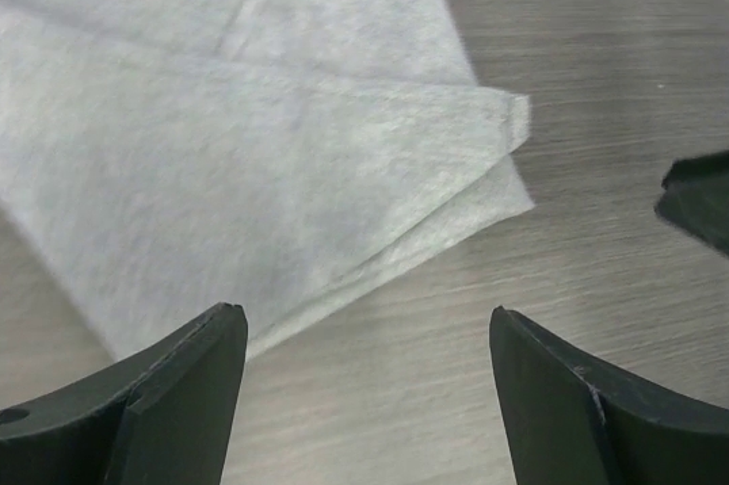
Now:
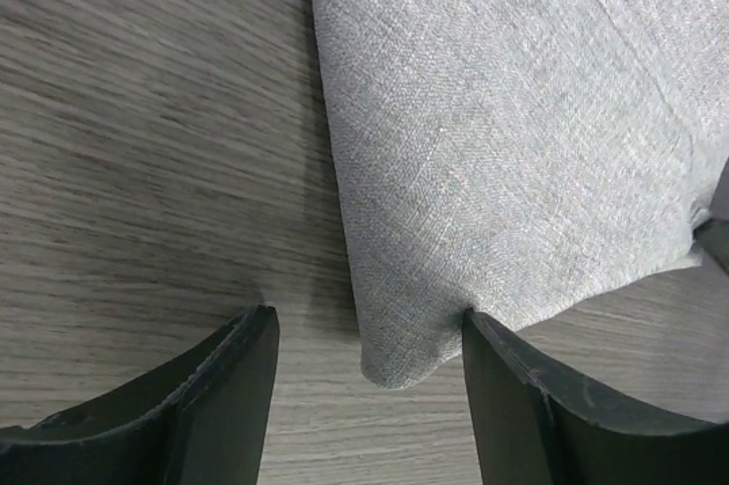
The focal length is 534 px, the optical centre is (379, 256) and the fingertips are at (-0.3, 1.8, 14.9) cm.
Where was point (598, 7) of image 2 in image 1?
[224, 82]
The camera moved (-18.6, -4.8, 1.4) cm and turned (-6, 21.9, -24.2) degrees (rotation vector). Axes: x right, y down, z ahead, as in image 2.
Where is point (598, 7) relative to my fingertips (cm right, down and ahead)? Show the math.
In image 1: (224, 82)
Lens distortion: small
With the camera's turn undone = (224, 82) rotated by (6, -21.9, 24.2) degrees = (82, -131)
Disparity in x = 82 - 598 = -516 px
Pixels from centre = 82 - 379 = -297 px
Depth = (focal length * move right - pixels from centre * move ahead) / disparity = (534 * (-18.6) - (-297) * 1.4) / (-516) = (-9932.4 - (-415.8)) / (-516) = -9516.6 / (-516) = 18.4 cm
Right of the camera = (x - centre x) * depth / focal length = (598 - 379) * 18.4 / 534 = 7.5 cm
Down from the camera = (y - centre y) * depth / focal length = (7 - 256) * 18.4 / 534 = -8.6 cm
Offset = (right, down, depth) - fingertips = (7.5, -8.6, 18.4) - (-0.3, 1.8, 14.9) = (7.8, -10.4, 3.5) cm
Between the fingers? no
